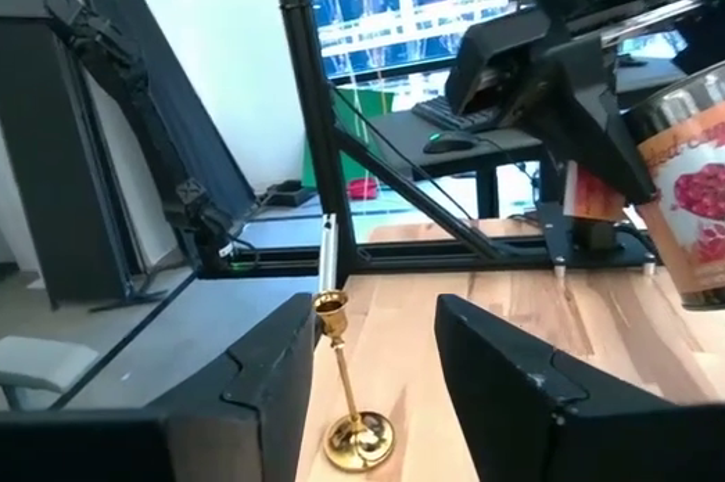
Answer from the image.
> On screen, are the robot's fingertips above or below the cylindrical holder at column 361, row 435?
above
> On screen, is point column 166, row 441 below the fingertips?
yes
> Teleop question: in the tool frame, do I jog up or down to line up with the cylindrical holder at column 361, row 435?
down
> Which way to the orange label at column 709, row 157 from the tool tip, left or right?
right
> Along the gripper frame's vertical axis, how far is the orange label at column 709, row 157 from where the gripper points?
2.3 centimeters up
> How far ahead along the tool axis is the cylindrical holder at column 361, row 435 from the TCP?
about 22.8 centimeters
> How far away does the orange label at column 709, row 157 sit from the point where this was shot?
about 17.2 centimeters
